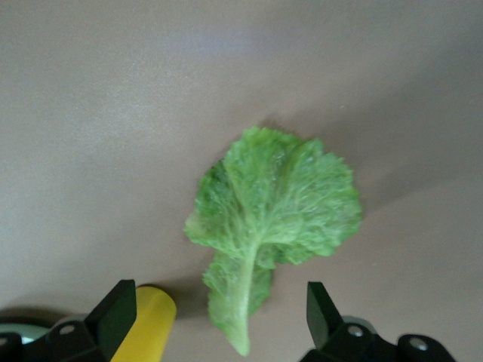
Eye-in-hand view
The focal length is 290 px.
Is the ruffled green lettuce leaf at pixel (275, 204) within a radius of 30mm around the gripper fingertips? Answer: nope
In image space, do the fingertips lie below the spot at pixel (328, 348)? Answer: Nope.
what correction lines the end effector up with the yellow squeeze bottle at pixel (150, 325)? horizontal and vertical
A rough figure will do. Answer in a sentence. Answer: The move is 61mm to the left and 59mm down.
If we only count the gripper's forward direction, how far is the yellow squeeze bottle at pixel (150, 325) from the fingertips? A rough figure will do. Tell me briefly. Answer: 57mm or so.
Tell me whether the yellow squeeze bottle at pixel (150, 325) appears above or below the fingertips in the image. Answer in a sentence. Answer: In the image, the yellow squeeze bottle at pixel (150, 325) is below the fingertips.
